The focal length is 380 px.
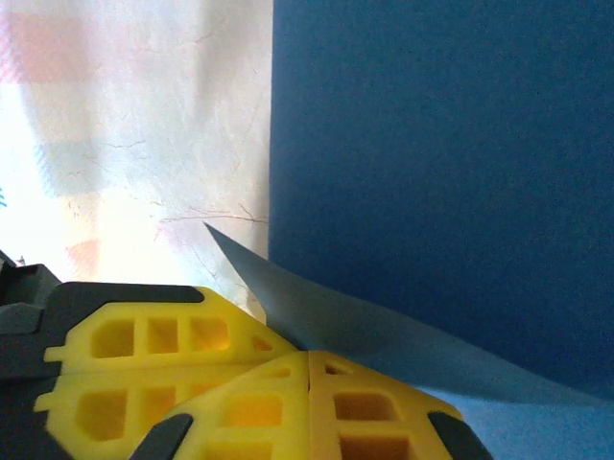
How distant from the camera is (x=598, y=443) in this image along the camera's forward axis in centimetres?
6.3

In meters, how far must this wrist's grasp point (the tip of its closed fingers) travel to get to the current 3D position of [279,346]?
0.01

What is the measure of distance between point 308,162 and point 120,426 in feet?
0.25

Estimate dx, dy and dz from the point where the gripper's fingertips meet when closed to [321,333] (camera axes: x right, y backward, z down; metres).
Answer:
(0.003, -0.005, -0.008)

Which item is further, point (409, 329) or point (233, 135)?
point (233, 135)

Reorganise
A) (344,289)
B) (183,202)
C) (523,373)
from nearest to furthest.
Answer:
(523,373), (344,289), (183,202)

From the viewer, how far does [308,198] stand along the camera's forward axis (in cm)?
9.4

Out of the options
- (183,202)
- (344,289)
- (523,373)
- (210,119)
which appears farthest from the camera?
(183,202)

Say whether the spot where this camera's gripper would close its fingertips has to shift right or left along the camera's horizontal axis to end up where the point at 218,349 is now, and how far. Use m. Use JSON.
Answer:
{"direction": "left", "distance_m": 0.024}

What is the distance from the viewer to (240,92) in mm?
103

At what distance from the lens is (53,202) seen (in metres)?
0.30

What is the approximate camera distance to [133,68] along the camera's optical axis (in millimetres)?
142

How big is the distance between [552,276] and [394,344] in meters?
0.03

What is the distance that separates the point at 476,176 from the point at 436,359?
1.48 inches

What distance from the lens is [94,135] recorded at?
7.54 inches

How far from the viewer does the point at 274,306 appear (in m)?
0.10

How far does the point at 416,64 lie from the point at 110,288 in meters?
0.09

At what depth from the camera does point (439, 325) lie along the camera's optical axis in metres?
0.08

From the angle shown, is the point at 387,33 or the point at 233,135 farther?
the point at 233,135

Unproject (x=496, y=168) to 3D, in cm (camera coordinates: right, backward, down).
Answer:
(3.2, -6.3, -1.1)

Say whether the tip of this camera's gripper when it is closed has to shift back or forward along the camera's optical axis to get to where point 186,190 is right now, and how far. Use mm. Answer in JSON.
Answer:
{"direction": "forward", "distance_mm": 46}

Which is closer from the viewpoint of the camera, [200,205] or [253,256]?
[253,256]

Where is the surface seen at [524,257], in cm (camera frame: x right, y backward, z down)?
(3.7, -6.3, 0.4)

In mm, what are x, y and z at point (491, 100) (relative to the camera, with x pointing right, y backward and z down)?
(30, -60, -21)

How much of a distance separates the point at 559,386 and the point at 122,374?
0.294 ft

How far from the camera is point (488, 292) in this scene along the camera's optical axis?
69 millimetres
